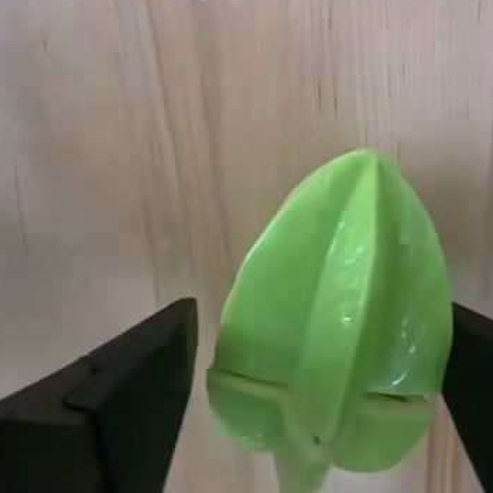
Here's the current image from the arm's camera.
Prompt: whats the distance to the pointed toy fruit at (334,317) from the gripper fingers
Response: 1.0 in

